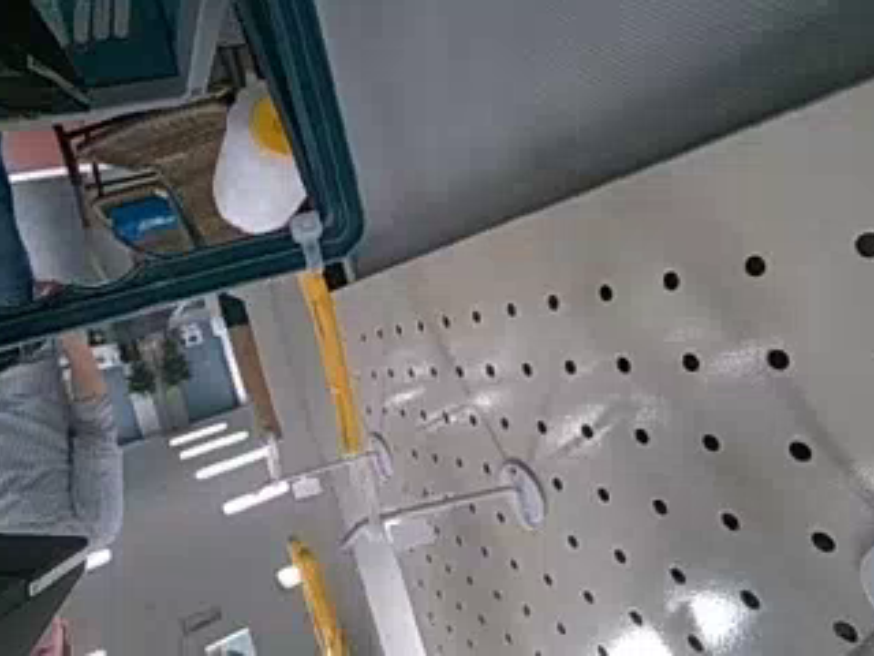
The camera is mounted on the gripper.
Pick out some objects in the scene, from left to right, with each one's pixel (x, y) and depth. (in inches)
brown wicker basket: [181, 146]; 70.4 in
yellow strap: [315, 291]; 10.5 in
white pegboard hook: [378, 455]; 18.4 in
white pegboard hook: [523, 490]; 12.0 in

